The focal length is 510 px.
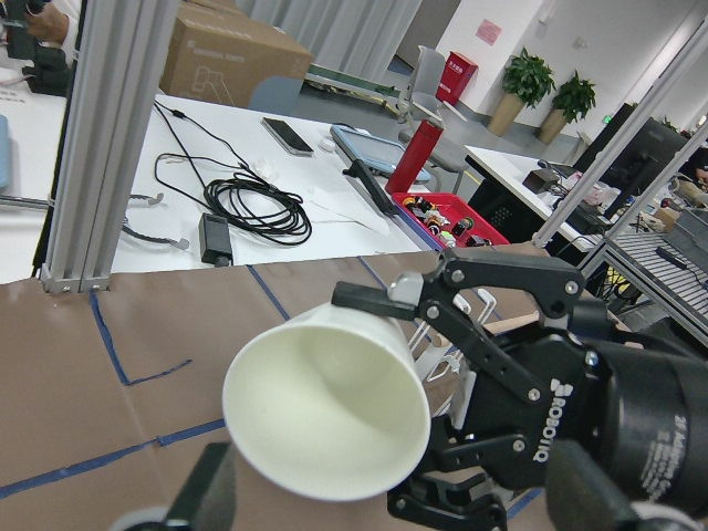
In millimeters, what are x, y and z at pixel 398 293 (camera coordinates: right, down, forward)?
(20, 15, 261)

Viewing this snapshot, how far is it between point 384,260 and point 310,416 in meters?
0.703

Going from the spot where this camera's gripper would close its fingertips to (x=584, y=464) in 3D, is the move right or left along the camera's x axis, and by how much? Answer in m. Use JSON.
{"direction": "right", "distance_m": 0.045}

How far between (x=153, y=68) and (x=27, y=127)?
1.898ft

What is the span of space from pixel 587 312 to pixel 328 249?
0.812 meters

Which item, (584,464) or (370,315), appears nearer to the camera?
(584,464)

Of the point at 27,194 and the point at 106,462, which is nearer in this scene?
the point at 106,462

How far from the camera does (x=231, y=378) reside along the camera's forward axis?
240 mm

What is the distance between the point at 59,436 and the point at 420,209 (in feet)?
3.485

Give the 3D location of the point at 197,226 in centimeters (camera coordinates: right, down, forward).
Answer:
(-28.4, -6.8, 90.1)

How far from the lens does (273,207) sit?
1063 millimetres

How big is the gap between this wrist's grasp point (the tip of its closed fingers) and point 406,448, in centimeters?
8.7

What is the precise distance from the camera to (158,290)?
639mm

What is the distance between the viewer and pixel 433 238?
1.264m

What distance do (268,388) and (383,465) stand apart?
0.068m

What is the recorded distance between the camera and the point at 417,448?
0.234 m

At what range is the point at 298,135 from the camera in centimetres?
140.3

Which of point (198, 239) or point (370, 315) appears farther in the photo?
point (198, 239)

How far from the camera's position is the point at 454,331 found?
0.259 metres

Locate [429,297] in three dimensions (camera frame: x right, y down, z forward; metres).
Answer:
(0.036, 0.016, 0.260)

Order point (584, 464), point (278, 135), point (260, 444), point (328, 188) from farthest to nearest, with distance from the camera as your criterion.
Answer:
point (278, 135) > point (328, 188) > point (260, 444) > point (584, 464)

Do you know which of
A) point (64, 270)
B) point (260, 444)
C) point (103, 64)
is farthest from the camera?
point (64, 270)

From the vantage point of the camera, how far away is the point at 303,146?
4.491ft

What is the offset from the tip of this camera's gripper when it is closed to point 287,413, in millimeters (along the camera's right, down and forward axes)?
(-48, 17, 100)

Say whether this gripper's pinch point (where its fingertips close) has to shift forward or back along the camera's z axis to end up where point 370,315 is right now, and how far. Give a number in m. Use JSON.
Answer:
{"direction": "forward", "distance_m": 0.098}

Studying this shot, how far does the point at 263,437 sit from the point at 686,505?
0.192 m

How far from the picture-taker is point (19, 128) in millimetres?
872
